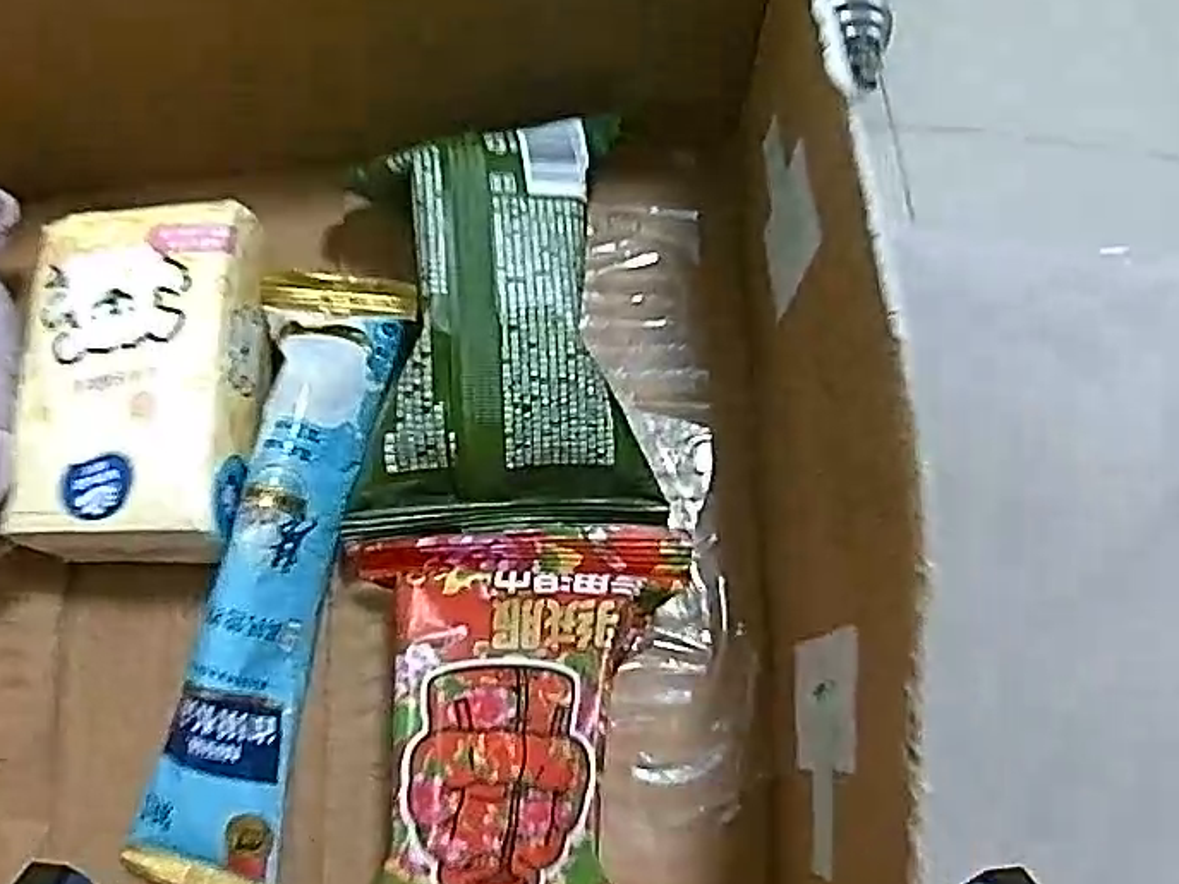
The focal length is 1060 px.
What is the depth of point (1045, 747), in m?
0.269
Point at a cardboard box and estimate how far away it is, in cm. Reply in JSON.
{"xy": [249, 59], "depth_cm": 26.3}
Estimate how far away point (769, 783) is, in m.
0.268
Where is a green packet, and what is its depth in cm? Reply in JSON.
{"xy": [507, 424], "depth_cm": 25.6}
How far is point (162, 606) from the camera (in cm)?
28.8
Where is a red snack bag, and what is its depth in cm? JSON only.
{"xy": [515, 625], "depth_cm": 25.1}
